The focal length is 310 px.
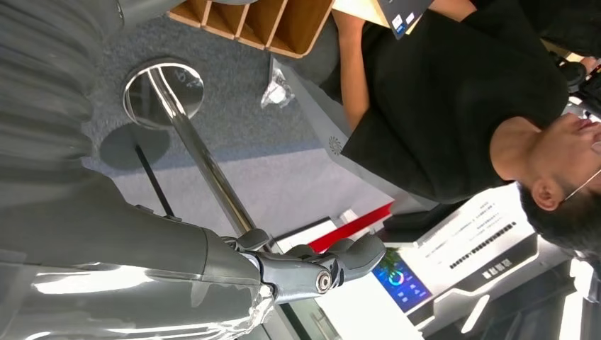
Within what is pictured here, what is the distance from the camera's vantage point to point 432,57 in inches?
28.52

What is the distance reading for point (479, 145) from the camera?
0.679 meters

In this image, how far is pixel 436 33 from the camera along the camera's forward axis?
726 millimetres

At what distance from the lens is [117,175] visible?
149.0cm

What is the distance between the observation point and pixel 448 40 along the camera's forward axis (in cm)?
71.3

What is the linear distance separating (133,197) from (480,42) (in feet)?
5.565

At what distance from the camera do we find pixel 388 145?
30.90 inches

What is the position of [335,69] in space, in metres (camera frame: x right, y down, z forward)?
(0.104, -0.303, 0.879)

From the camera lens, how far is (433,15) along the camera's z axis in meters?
0.731

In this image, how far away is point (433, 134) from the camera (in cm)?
72.5

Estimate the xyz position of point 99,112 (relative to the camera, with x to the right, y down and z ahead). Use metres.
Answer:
(-0.802, -0.246, 1.214)

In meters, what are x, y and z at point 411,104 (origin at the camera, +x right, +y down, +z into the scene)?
(0.274, -0.170, 0.744)

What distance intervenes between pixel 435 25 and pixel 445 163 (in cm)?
33.6

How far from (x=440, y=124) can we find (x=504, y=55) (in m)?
0.199

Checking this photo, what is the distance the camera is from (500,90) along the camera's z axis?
2.192 feet
